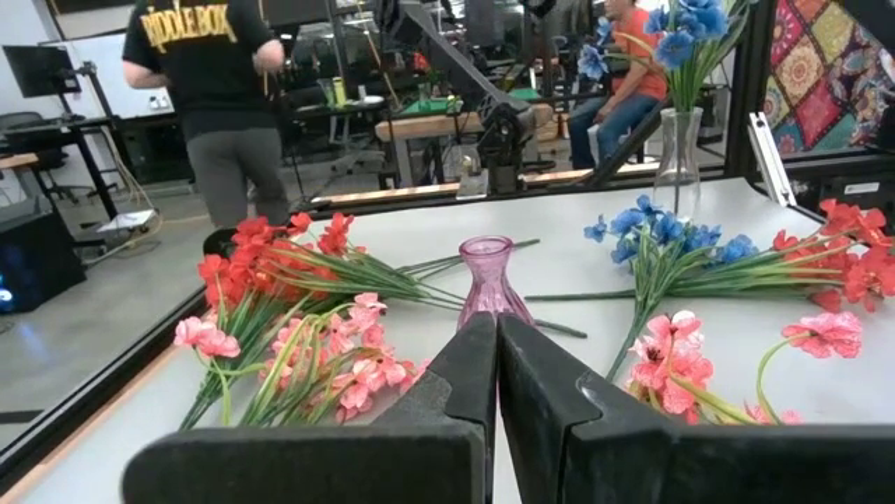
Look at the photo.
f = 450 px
Euclidean distance to the pink blossom near (831, 328) from fingertips	27 cm
TCP to the purple vase along tool axis	19 cm
